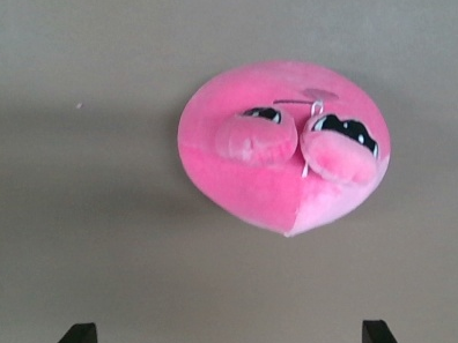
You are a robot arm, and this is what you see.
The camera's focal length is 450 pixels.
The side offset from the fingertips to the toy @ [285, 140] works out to 3 centimeters to the right.
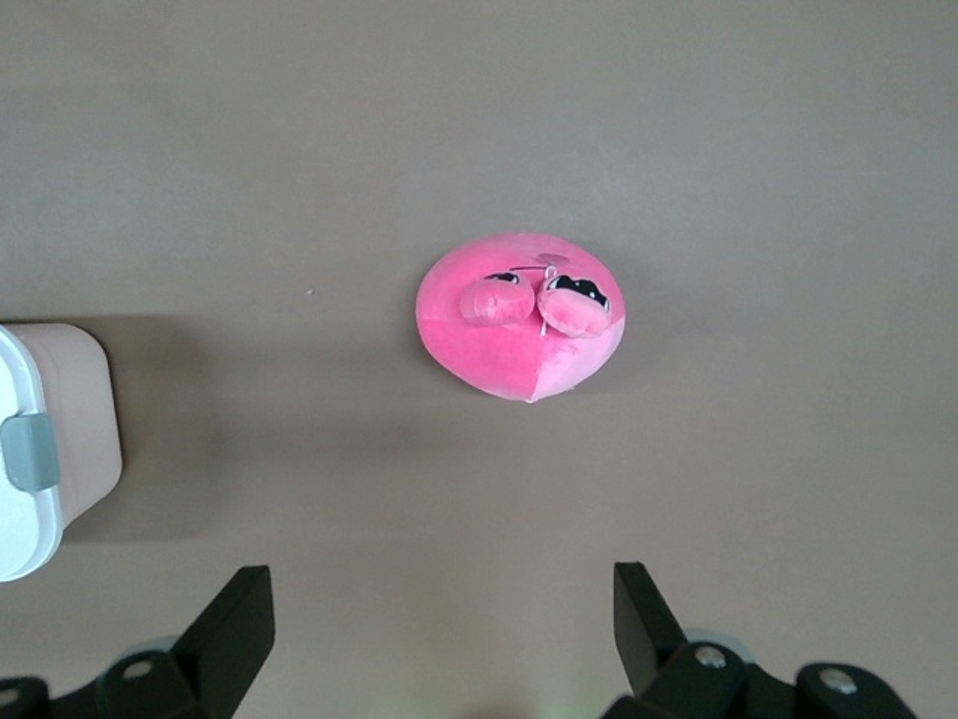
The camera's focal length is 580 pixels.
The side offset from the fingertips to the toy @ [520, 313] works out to 4 centimeters to the right.
